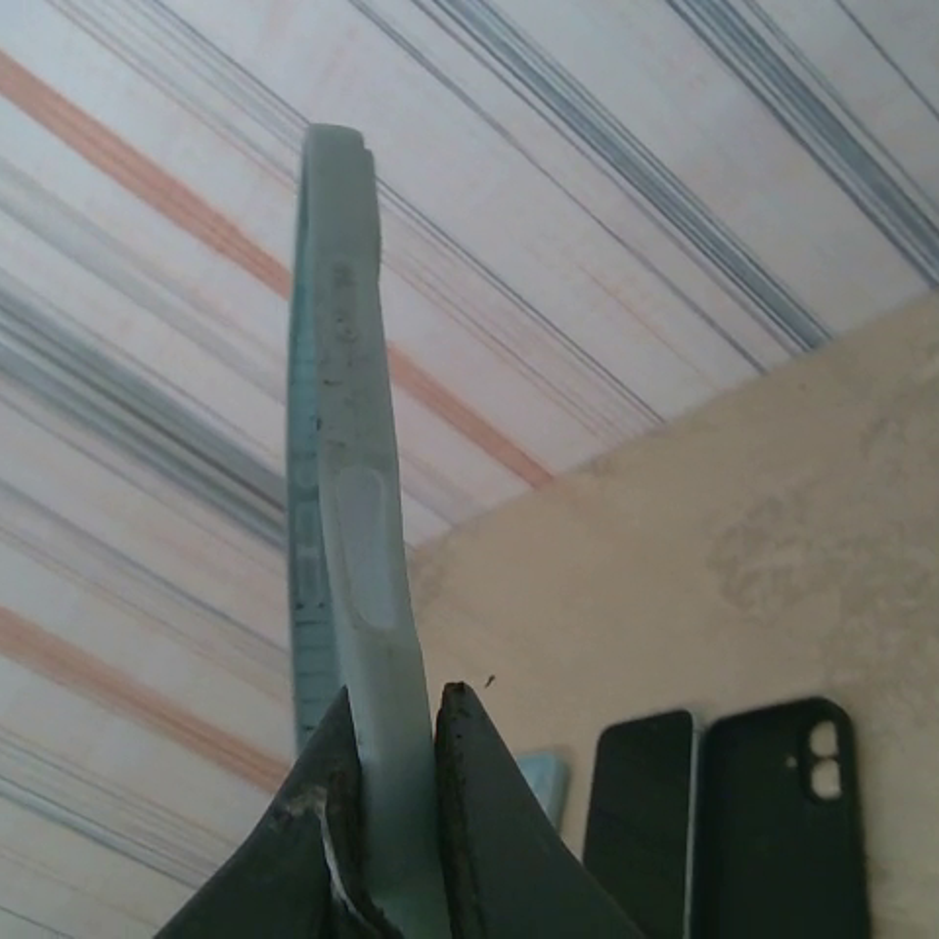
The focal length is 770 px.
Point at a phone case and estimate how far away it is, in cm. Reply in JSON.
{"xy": [779, 846], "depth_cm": 31.9}
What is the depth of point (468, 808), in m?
0.066
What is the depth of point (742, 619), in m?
0.413
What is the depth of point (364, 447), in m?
0.098
